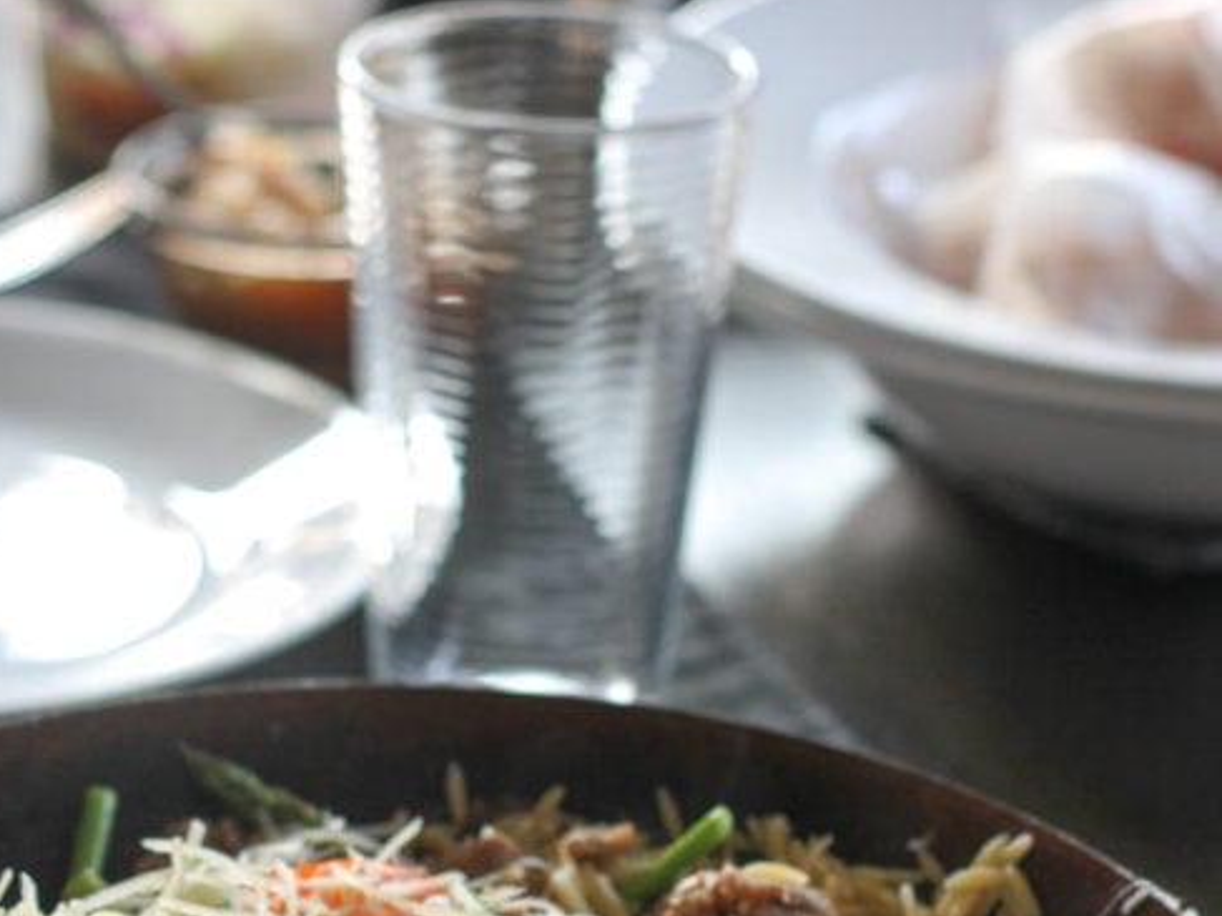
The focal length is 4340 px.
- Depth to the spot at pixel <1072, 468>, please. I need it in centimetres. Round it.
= 91
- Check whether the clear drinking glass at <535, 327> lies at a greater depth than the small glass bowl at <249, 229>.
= No.
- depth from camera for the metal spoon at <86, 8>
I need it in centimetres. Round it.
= 108
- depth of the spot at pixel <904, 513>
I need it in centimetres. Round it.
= 96
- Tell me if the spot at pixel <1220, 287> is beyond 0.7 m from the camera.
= Yes.
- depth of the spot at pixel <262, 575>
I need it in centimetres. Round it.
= 88
